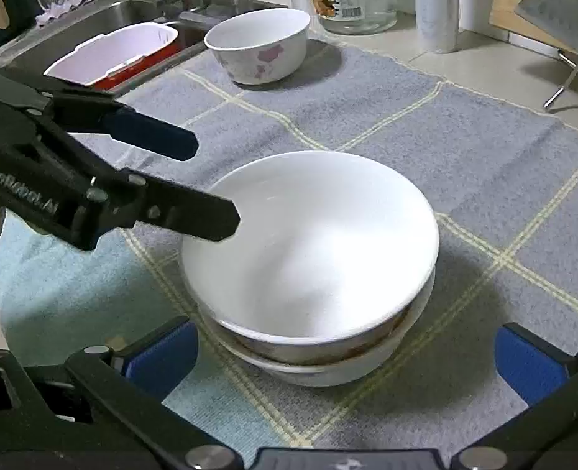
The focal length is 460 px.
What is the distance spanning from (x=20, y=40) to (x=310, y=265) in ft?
3.383

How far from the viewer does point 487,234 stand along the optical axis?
26.7 cm

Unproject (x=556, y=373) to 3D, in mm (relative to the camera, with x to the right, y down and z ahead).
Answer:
(58, 31, 86)

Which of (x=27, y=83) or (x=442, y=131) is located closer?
(x=27, y=83)

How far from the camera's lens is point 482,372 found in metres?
0.209

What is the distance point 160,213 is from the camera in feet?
0.561

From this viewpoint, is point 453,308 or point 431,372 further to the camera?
point 453,308

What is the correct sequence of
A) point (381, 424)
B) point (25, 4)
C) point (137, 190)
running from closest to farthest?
1. point (137, 190)
2. point (381, 424)
3. point (25, 4)

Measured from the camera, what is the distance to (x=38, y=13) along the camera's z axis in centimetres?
95.8

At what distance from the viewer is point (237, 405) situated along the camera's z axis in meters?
0.224

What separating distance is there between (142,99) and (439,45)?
0.325m

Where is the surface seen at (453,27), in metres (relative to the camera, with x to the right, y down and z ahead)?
(0.168, -0.217, 0.427)

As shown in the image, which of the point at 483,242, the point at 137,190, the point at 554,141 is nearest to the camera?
the point at 137,190

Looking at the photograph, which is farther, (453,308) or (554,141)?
(554,141)

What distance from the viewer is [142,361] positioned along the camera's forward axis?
102 mm

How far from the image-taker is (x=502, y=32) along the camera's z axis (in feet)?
1.457

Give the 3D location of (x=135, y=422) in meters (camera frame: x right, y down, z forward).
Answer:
(-0.025, 0.030, 0.067)

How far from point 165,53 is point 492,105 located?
0.416m

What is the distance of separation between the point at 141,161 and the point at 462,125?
0.270 meters

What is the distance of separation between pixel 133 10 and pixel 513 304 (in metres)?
1.045

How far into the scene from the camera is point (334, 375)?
187mm

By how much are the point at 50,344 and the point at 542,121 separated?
1.339ft

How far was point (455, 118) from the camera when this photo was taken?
1.166ft
